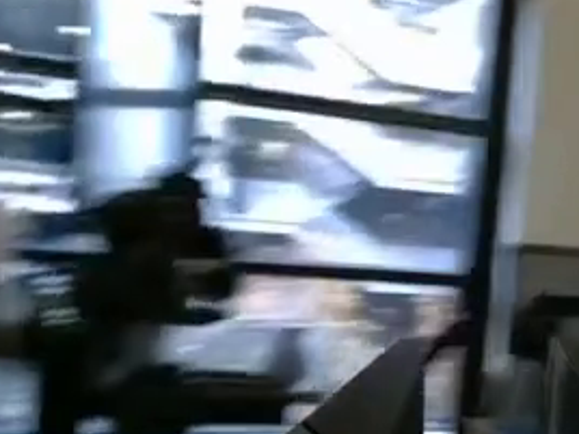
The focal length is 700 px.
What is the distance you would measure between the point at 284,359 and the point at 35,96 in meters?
2.46

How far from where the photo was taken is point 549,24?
308.6 cm

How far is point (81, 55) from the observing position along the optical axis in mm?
3334

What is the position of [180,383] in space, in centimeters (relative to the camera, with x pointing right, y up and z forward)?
(-11.1, -17.6, 76.4)

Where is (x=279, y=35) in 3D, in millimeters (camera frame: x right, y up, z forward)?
(-32, 879, 3511)

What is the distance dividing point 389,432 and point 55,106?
11.339ft

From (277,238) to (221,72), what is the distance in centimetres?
84.4

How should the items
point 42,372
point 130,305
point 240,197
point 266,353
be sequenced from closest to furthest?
point 130,305 < point 42,372 < point 266,353 < point 240,197

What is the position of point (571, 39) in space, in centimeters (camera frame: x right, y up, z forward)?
(130.3, 83.0, 310.3)

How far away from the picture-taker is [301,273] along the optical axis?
361.8 cm

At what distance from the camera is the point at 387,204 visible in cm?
366.5

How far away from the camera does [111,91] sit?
11.020 ft

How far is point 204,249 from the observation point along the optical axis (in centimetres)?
64.9

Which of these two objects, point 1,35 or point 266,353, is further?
point 1,35

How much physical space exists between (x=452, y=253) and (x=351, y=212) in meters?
0.61

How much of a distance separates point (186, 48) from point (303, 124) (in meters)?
0.64

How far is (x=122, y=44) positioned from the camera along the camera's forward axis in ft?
11.08

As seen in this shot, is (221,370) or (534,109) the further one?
(534,109)

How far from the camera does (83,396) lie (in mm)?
1081

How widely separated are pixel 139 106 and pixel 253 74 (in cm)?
55.2

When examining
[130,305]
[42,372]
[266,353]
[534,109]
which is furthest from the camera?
[534,109]

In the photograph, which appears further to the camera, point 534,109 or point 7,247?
point 534,109

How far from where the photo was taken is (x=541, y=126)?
310.1 cm
